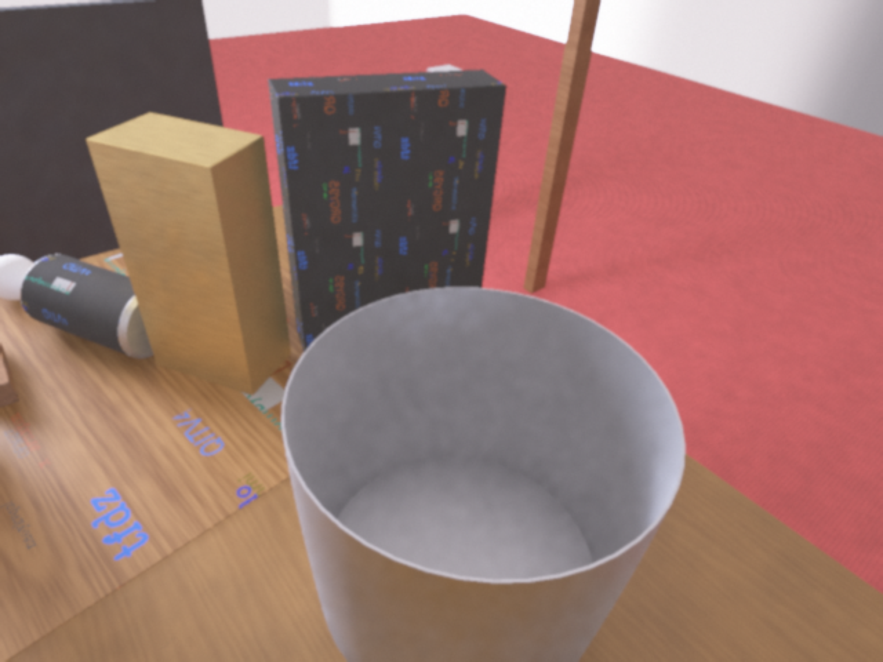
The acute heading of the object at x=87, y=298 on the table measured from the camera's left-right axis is 23 deg.
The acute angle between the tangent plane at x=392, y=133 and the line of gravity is 0 deg.
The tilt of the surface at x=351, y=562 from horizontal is 88 deg.
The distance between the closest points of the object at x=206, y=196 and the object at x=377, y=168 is 0.4 inches.
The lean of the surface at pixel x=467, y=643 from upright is 2 deg.
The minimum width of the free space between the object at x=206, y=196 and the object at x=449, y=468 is 5.1 inches.
